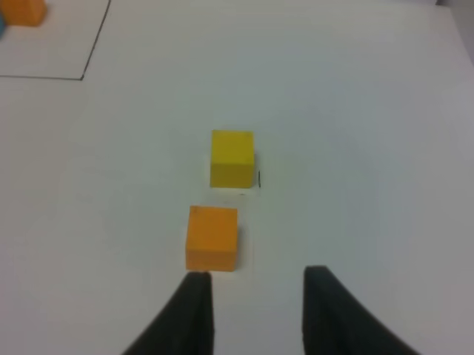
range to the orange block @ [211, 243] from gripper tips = 9.5 in
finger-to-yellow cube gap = 11.9 in
